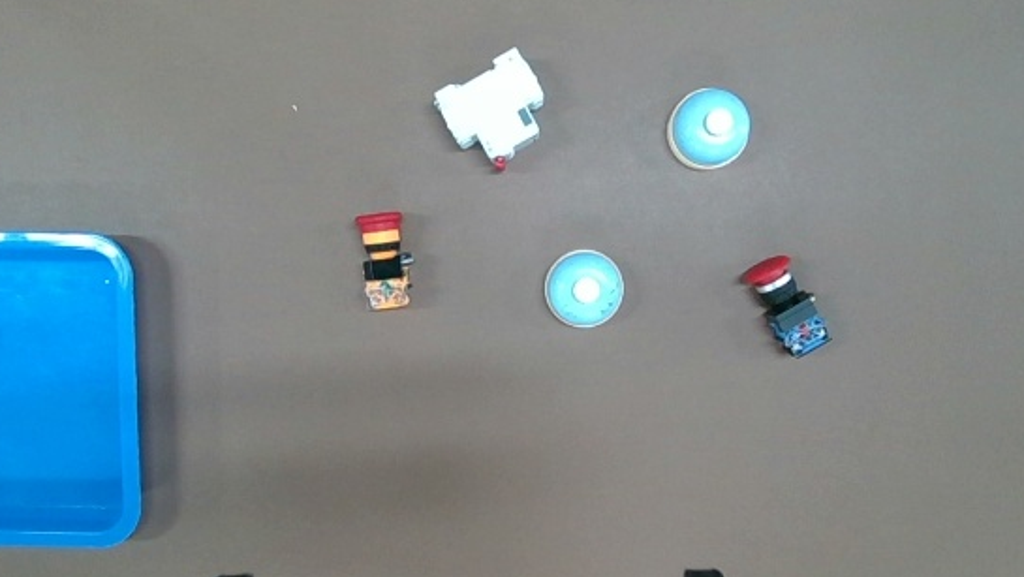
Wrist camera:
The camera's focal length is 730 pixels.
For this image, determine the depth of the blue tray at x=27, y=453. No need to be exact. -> 63 centimetres from the camera.
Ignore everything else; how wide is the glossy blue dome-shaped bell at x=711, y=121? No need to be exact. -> My estimate is 6 centimetres.
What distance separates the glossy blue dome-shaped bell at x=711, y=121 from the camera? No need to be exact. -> The glossy blue dome-shaped bell at x=711, y=121 sits about 56 centimetres away.
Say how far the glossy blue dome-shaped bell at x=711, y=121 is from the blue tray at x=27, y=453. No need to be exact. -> roughly 64 centimetres
